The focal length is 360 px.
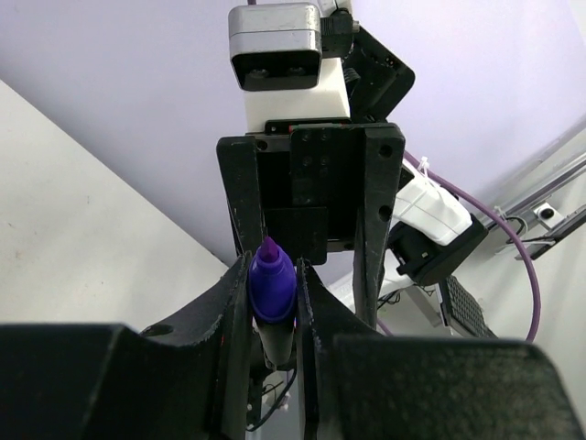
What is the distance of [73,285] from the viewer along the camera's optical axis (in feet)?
1.60

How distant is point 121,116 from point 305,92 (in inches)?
24.96

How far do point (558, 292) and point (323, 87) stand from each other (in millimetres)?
1178

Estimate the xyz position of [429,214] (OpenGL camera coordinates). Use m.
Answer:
(0.164, 0.009, -0.425)

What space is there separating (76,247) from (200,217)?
12.46 inches

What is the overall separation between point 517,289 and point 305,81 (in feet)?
3.80

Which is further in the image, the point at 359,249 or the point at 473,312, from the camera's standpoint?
the point at 473,312

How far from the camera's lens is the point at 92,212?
60.5cm

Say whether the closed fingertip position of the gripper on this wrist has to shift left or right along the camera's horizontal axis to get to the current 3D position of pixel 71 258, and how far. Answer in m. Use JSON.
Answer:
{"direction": "left", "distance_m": 0.313}

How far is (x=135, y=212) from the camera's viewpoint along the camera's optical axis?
2.278ft

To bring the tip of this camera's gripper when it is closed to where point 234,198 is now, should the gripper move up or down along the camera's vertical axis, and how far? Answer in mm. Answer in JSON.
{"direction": "up", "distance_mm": 31}

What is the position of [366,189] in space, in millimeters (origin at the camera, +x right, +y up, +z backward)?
(40, 18, -193)

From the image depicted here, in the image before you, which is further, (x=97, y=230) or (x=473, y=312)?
(x=473, y=312)

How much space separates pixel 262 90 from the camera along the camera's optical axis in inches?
7.63

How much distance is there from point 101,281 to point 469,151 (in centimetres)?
77.1

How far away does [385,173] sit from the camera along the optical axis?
0.627 feet

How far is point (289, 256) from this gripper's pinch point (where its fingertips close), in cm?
8.8

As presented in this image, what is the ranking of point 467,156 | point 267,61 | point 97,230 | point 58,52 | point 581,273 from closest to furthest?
point 267,61 < point 97,230 < point 58,52 < point 467,156 < point 581,273

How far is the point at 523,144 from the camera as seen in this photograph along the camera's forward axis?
2.601ft

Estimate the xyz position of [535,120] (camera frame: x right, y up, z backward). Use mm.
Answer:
(529, 221, -770)

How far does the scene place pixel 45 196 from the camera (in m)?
0.55

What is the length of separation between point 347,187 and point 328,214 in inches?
0.84

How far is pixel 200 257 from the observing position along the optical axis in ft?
2.52

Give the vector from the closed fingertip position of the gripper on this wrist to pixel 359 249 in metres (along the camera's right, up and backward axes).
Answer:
(0.044, 0.002, -0.054)

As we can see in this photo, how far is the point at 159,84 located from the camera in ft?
2.27

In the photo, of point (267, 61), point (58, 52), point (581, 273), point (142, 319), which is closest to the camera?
point (267, 61)

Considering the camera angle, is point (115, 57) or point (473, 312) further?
point (473, 312)
